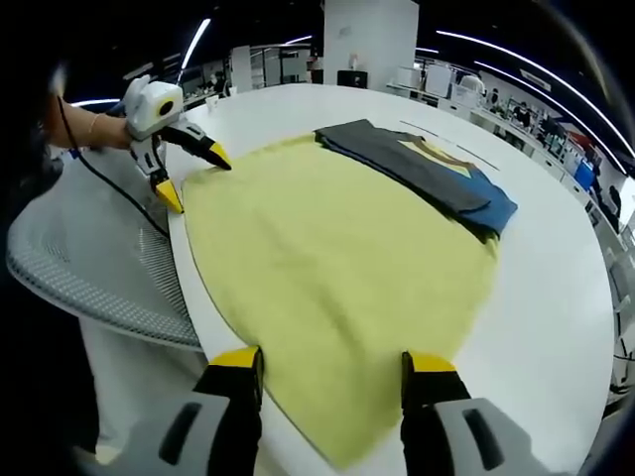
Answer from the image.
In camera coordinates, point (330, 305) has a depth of 14.1cm.
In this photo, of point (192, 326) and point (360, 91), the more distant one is point (360, 91).
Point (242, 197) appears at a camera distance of 22.0cm.
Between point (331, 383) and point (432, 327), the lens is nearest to point (331, 383).
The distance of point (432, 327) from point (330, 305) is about 7.4cm.
